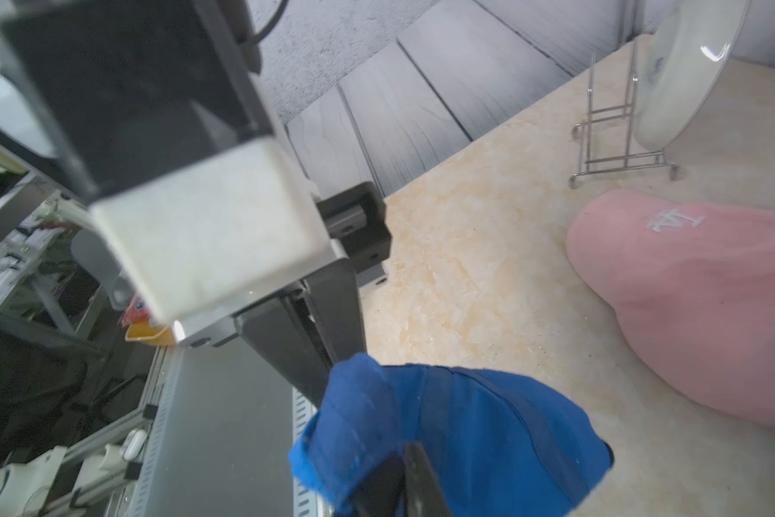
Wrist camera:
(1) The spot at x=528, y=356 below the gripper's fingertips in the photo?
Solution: No
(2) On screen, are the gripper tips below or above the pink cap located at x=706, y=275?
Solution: Below
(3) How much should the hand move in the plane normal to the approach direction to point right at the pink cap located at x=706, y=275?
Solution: Right 265 mm / down 22 mm
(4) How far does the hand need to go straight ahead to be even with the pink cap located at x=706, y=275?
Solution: About 166 mm
